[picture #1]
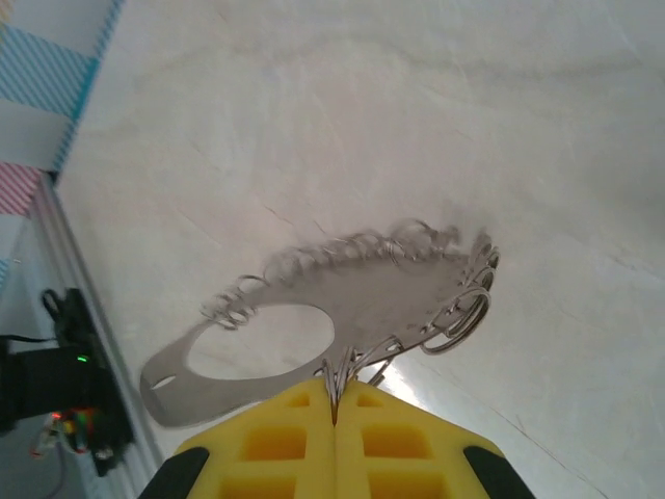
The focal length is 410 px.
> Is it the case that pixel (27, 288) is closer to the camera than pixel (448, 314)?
No
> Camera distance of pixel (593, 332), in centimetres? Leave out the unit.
15.9
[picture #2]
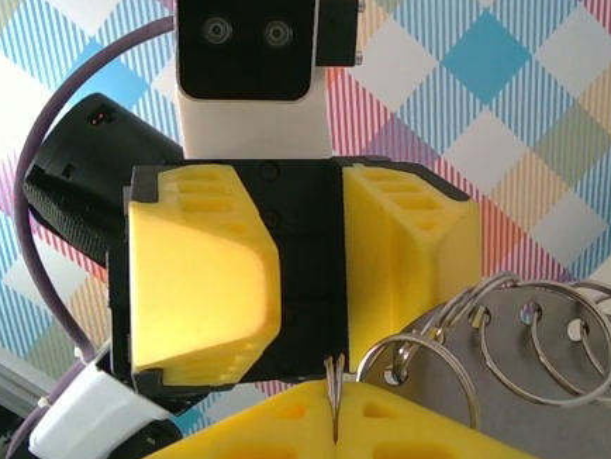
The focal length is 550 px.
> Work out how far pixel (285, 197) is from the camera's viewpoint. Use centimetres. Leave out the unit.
17.7
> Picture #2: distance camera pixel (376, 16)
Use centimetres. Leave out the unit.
67.8
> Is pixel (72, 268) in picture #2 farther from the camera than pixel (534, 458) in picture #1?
Yes
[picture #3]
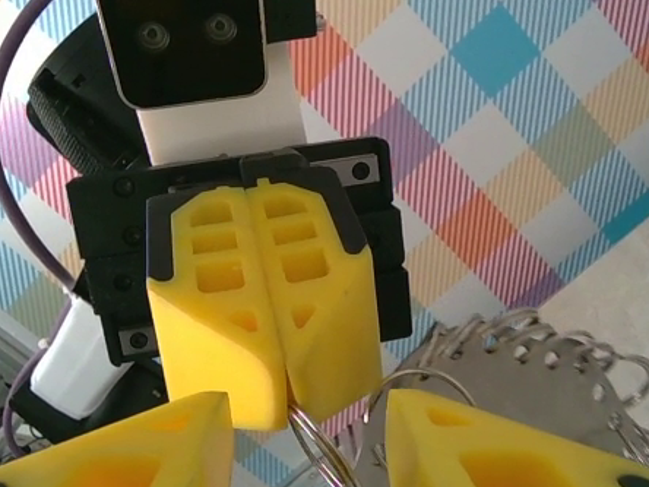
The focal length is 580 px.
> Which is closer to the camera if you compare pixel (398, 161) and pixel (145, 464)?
pixel (145, 464)
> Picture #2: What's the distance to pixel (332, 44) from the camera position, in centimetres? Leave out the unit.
17.7
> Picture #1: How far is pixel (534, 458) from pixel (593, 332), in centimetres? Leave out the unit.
5.9
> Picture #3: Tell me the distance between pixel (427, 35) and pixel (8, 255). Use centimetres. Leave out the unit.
64.3
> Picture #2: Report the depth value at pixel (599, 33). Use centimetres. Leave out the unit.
69.1
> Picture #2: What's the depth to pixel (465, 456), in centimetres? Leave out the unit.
6.7
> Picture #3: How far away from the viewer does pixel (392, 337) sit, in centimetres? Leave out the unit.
19.4
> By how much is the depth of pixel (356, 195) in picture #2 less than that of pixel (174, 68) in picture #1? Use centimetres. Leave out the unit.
21.3
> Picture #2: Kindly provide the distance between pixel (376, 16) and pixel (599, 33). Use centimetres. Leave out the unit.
29.4
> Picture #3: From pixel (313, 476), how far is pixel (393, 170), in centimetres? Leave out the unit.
49.1
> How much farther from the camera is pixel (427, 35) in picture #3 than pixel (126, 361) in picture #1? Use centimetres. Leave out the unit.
33.5
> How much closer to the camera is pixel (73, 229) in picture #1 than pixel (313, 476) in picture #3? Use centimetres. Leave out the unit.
43.2
